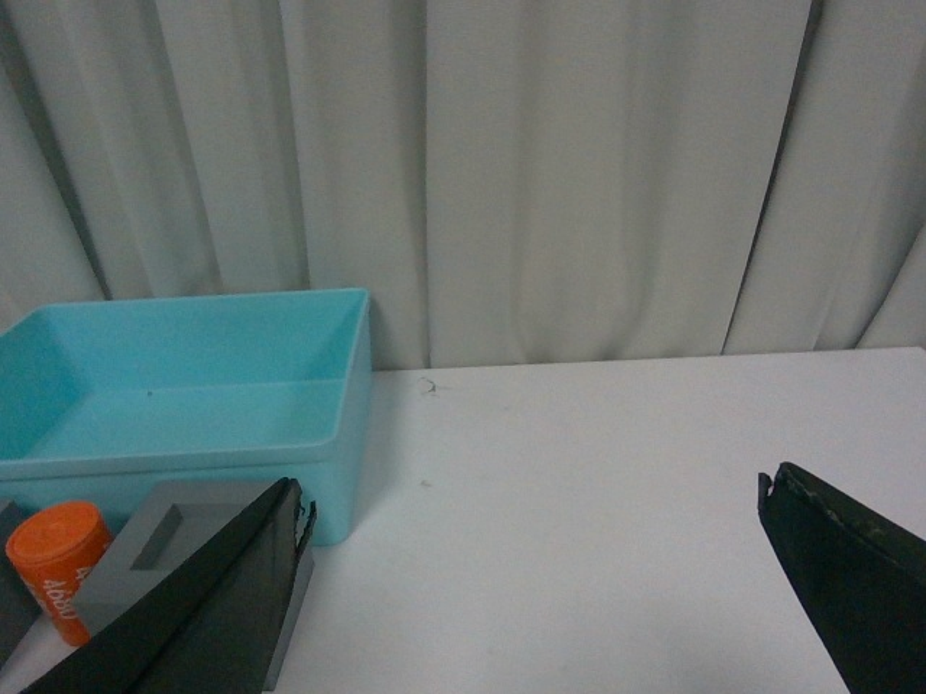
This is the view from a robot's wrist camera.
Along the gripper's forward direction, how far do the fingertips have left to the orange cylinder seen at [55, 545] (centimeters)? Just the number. 14.8
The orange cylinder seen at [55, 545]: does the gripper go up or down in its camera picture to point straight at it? down
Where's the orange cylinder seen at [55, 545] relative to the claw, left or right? left
